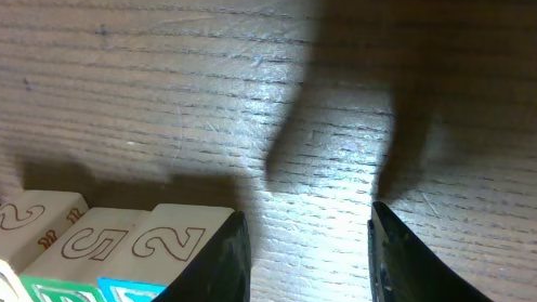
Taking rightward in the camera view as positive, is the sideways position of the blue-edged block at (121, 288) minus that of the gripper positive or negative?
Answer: negative
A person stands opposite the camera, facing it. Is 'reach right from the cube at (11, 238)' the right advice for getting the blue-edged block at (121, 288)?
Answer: no
